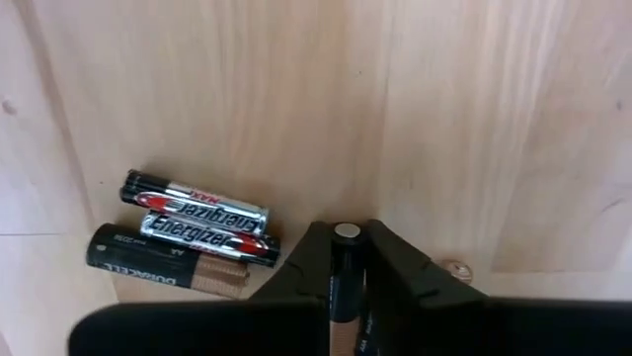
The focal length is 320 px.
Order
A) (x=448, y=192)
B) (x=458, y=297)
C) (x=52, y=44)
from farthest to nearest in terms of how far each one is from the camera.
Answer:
(x=448, y=192) → (x=52, y=44) → (x=458, y=297)

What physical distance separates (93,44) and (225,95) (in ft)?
0.12

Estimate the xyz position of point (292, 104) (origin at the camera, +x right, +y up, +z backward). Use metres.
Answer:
(-0.007, 0.022, -0.094)

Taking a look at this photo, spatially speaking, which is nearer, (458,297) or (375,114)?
(458,297)

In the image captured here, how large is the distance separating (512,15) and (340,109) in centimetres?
5.4

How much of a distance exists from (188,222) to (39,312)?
0.254ft

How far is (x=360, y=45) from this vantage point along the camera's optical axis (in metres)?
0.09

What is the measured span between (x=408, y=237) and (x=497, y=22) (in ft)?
0.23

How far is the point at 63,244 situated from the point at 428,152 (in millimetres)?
126

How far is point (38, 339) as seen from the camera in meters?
0.12

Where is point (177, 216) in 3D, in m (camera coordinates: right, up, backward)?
(-0.043, -0.011, -0.097)

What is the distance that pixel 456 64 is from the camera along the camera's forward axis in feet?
0.30

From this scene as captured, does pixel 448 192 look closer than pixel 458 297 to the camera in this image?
No

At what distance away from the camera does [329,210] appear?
0.11 m

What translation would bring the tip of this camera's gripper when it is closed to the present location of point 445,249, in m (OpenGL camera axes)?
(0.036, -0.007, -0.008)

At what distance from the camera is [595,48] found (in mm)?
92

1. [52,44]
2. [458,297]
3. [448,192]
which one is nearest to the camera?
[458,297]

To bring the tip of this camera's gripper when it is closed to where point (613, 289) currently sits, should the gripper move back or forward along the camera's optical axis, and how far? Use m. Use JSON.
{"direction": "forward", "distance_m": 0.019}

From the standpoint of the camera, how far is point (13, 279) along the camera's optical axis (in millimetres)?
112

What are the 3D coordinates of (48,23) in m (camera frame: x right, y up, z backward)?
(-0.070, 0.041, -0.083)

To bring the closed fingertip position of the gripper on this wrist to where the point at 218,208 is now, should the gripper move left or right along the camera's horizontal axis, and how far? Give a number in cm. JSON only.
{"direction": "left", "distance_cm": 4.1}

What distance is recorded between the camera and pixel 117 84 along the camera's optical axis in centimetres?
8.9

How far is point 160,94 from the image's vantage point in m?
0.09

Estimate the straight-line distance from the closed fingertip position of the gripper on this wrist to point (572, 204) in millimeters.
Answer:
80

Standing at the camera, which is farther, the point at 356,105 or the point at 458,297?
the point at 356,105

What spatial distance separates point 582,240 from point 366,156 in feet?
0.30

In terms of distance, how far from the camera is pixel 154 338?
0.04 meters
